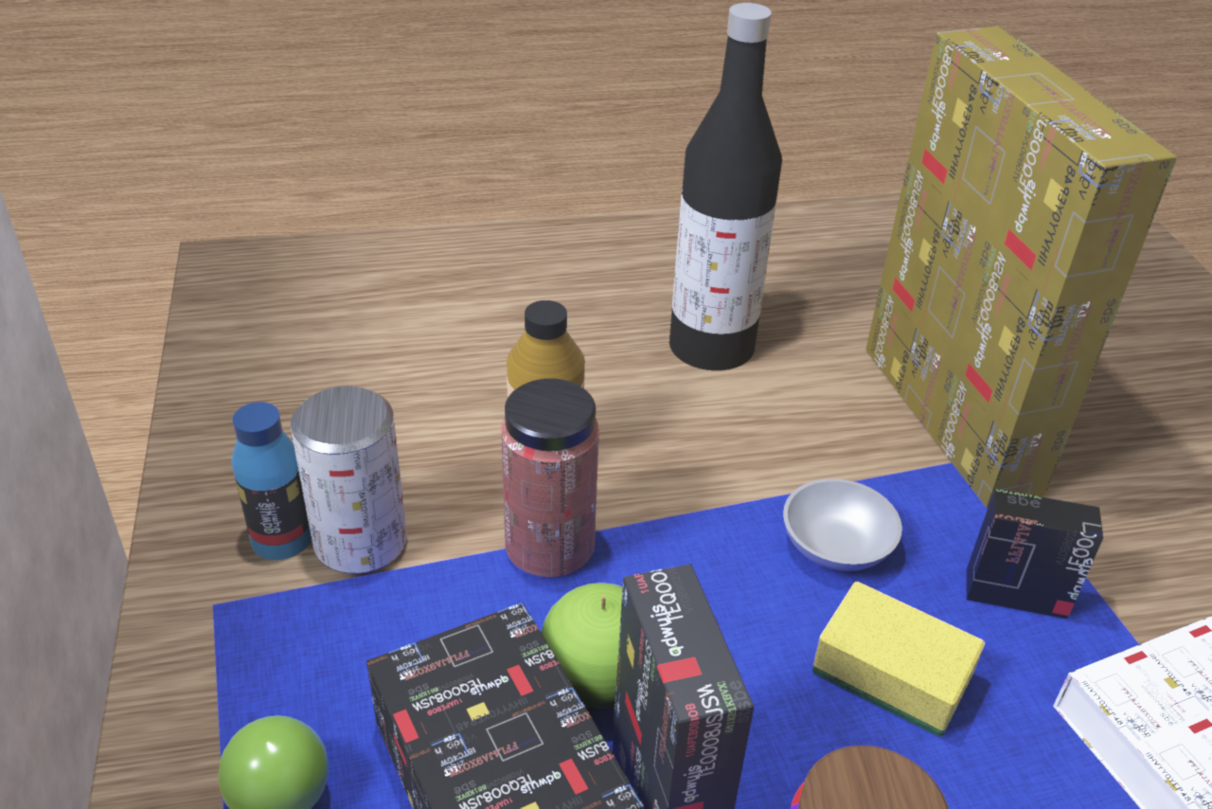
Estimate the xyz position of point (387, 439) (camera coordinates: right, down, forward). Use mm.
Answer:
(-142, 22, 760)

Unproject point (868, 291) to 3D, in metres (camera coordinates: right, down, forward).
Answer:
(0.248, -0.107, 1.107)

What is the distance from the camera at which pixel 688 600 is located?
0.601 metres

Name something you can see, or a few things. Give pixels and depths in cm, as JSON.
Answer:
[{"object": "box", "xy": [1033, 553], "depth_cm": 77.7}]

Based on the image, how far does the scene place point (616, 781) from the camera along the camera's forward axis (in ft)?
2.067

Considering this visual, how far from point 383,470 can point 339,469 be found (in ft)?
0.105

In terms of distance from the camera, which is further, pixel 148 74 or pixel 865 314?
pixel 148 74

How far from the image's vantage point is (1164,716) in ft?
2.324

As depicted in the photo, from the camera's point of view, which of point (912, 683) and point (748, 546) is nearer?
point (912, 683)

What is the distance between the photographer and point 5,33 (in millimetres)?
3208

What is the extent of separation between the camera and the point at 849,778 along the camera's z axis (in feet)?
1.776

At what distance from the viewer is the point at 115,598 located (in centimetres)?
133.7

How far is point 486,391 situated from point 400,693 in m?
0.355

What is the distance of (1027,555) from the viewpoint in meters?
0.780

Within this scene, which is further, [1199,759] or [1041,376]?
[1041,376]

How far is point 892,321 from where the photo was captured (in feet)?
3.213

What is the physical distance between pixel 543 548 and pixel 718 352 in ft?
0.917

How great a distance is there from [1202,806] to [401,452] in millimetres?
590
